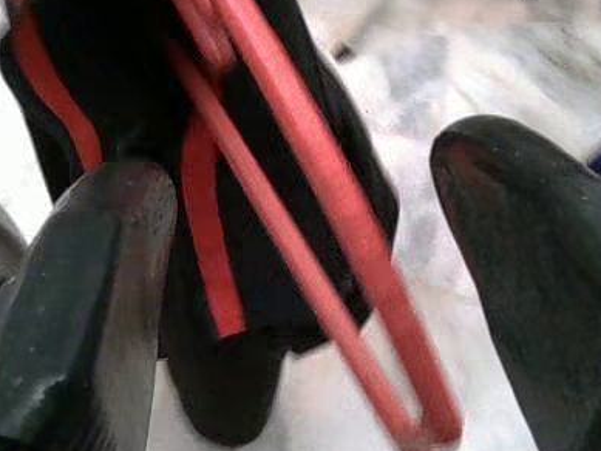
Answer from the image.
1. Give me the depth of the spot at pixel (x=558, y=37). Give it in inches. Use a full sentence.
Looking through the camera, the spot at pixel (x=558, y=37) is about 46.8 inches away.
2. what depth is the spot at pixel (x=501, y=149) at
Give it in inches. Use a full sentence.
From where the picture was taken, the spot at pixel (x=501, y=149) is about 3.4 inches away.
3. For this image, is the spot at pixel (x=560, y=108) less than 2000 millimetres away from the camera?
Yep.
